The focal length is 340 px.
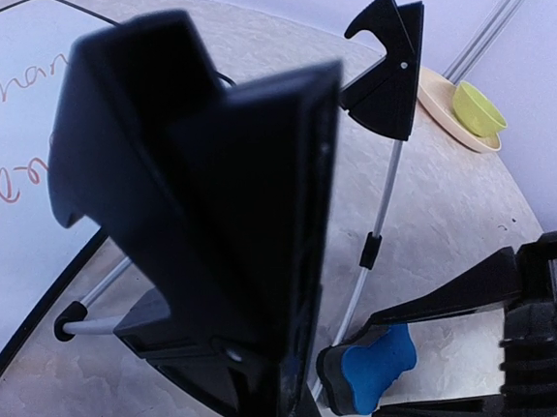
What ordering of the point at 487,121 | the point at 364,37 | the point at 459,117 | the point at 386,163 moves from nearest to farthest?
the point at 386,163
the point at 487,121
the point at 459,117
the point at 364,37

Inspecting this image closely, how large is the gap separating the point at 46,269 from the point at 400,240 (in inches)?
10.03

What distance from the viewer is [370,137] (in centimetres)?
35.0

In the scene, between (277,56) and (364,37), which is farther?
(364,37)

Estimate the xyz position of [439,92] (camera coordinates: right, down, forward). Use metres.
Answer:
(0.285, -0.206, 0.538)

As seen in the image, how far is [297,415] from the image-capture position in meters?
0.068

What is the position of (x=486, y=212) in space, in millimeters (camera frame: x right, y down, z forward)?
(264, 3, 379)

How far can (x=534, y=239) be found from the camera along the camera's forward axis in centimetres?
41.2

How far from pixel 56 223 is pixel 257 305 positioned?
6.58 inches

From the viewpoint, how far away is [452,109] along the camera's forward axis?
0.524 metres

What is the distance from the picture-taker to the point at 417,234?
0.288 metres

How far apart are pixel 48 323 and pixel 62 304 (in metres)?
0.012

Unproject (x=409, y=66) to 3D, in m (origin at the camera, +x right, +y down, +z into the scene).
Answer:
(0.062, -0.067, 0.144)

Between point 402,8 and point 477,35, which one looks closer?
point 402,8

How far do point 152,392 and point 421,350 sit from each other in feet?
0.588

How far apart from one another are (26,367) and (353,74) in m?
0.471

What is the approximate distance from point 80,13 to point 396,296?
0.420m

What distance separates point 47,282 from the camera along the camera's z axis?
142mm

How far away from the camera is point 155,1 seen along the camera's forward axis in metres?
0.366

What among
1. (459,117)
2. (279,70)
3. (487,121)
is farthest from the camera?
(459,117)

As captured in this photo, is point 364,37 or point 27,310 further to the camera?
point 364,37

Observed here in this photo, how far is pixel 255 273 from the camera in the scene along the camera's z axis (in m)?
0.042

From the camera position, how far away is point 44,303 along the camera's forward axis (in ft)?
0.443
